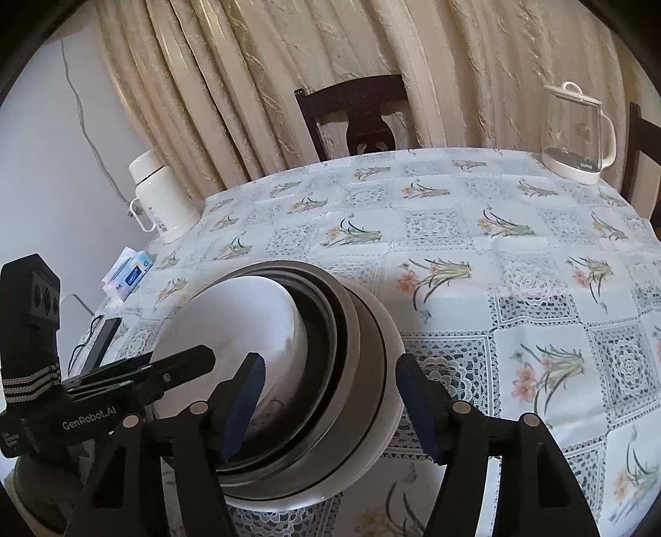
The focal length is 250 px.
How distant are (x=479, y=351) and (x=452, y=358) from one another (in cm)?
2.4

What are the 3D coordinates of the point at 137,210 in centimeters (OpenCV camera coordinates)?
(-48.5, -19.9, 47.3)

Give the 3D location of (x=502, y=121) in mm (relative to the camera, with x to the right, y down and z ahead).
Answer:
(543, -538, 538)

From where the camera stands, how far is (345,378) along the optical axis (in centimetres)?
11.5

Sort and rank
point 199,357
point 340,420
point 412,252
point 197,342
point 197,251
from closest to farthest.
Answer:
point 340,420
point 199,357
point 197,342
point 412,252
point 197,251

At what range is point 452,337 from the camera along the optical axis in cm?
18.8

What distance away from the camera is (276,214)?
1.461ft

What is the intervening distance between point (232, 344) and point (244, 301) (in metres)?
0.03

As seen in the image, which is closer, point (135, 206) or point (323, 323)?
point (323, 323)

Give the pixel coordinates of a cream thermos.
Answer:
(161, 198)

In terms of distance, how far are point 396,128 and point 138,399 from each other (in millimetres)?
891

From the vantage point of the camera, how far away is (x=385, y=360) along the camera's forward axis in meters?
0.14

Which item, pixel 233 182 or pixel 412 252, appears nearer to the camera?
pixel 412 252

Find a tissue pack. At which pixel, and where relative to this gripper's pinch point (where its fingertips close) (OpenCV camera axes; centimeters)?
(130, 275), offset (-45.5, -7.1, 31.2)

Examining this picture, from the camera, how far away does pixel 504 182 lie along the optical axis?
1.080 feet

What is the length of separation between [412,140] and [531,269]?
697 millimetres

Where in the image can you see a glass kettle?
(576, 132)

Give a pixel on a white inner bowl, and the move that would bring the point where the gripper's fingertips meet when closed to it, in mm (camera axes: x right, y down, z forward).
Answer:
[231, 331], offset (-67, -10, 28)

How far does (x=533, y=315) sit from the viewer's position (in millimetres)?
172

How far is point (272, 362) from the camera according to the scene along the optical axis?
122 mm

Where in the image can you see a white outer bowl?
(380, 351)

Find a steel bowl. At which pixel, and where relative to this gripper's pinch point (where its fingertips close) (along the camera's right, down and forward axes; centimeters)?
[351, 331], offset (0.9, -1.5, 0.2)

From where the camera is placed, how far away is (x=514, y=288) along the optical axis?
19.6 cm
